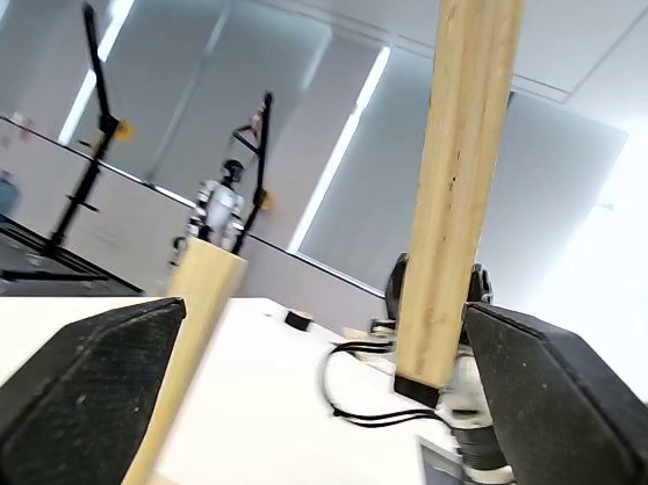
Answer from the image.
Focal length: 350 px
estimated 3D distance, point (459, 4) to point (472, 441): 12.8 inches
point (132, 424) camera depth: 2.8 inches
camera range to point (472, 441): 11.9 inches
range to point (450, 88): 6.4 inches
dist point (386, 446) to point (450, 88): 24.9 inches
